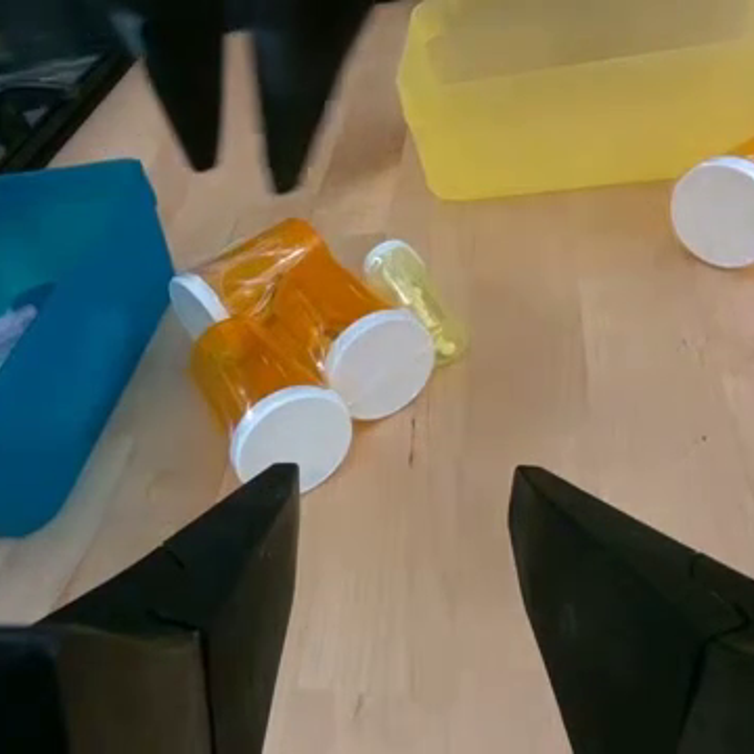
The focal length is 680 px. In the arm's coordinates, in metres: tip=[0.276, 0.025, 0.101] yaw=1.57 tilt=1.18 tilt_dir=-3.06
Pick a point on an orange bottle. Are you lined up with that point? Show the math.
Orange bottle: pixel (752, 189)
Where the gripper would land if lowered straight down: (467, 751)
Error right in the image ≈ 0.136 m
Error up in the image ≈ 0.176 m
Image right, in the arm's axes = (cos(yaw), sin(yaw)) = (cos(1.57), sin(1.57)) = (0.001, 1.000)
Image up, in the arm's axes = (-sin(yaw), cos(yaw)) = (-1.000, 0.001)
Move = error right × image right + error up × image up = 0.136 × (0.001, 1.000) + 0.176 × (-1.000, 0.001) = (-0.176, 0.136) m
Target = tip + move = (0.276, 0.025) + (-0.176, 0.136) = (0.100, 0.161) m
Distance to move = √((-0.176)² + 0.136²) = 0.222 m
Lined up (within 0.02 m)? 0.222 ≥ 0.02, so no
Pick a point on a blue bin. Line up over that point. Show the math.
Blue bin: pixel (21, 231)
Where the gripper would land if lowered straight down: (467, 751)
Error right in the image ≈ -0.214 m
Error up in the image ≈ 0.272 m
Image right, in the arm's axes = (cos(yaw), sin(yaw)) = (cos(1.57), sin(1.57)) = (0.001, 1.000)
Image up, in the arm's axes = (-sin(yaw), cos(yaw)) = (-1.000, 0.001)
Move = error right × image right + error up × image up = -0.214 × (0.001, 1.000) + 0.272 × (-1.000, 0.001) = (-0.272, -0.214) m
Target = tip + move = (0.276, 0.025) + (-0.272, -0.214) = (0.004, -0.189) m
Distance to move = √((-0.272)² + (-0.214)²) = 0.346 m
Lined up to begin with (within 0.02 m)? 0.346 ≥ 0.02, so no
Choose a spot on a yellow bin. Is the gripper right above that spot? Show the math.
Yellow bin: pixel (581, 93)
Where the gripper would land if lowered straight down: (467, 751)
Error right in the image ≈ 0.088 m
Error up in the image ≈ 0.247 m
Image right, in the arm's axes = (cos(yaw), sin(yaw)) = (cos(1.57), sin(1.57)) = (0.001, 1.000)
Image up, in the arm's axes = (-sin(yaw), cos(yaw)) = (-1.000, 0.001)
Move = error right × image right + error up × image up = 0.088 × (0.001, 1.000) + 0.247 × (-1.000, 0.001) = (-0.247, 0.088) m
Target = tip + move = (0.276, 0.025) + (-0.247, 0.088) = (0.029, 0.113) m
Distance to move = √((-0.247)² + 0.088²) = 0.262 m
Lined up (within 0.02 m)? 0.262 ≥ 0.02, so no
